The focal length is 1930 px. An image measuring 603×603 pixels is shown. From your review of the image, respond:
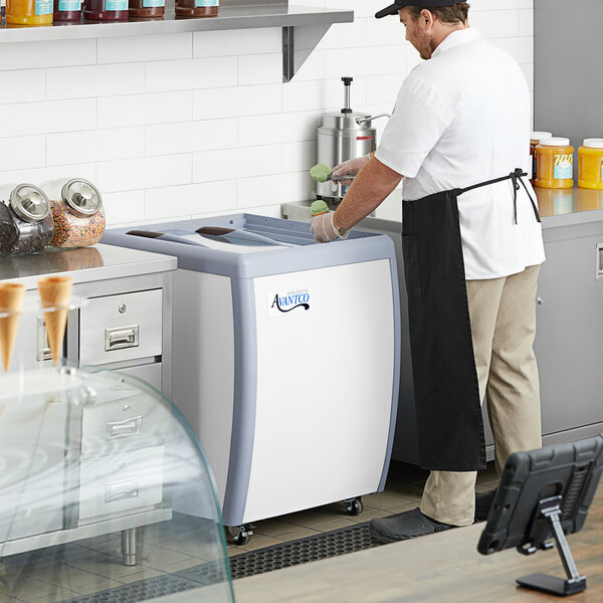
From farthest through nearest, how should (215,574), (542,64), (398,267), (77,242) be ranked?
1. (542,64)
2. (398,267)
3. (77,242)
4. (215,574)

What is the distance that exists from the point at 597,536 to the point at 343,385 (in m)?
2.77

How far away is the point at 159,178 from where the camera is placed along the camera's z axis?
20.7 ft

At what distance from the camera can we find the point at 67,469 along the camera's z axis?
8.06 ft

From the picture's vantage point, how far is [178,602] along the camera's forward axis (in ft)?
8.14

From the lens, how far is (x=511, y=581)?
107 inches

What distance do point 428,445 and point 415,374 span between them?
21 cm

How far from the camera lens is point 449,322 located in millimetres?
5457

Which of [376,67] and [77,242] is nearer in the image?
[77,242]

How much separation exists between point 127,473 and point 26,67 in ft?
11.3

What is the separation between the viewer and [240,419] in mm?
5398

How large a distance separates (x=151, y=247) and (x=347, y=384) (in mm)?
713

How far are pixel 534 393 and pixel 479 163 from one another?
866 mm

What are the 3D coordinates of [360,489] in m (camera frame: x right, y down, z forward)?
(0.18, 0.58, 5.98)

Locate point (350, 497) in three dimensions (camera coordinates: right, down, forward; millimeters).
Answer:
(151, 609, 5984)

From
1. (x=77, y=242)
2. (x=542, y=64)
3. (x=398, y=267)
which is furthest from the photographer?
(x=542, y=64)

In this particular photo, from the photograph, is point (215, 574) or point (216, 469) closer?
point (215, 574)

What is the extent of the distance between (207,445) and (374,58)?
6.85ft

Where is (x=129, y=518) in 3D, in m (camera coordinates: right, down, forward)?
(-0.22, 0.28, 2.49)

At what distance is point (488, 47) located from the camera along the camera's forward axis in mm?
5427

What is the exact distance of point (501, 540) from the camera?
8.57 feet

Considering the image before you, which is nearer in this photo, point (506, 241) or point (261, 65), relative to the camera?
point (506, 241)

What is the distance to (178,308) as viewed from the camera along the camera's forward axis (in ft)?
18.4
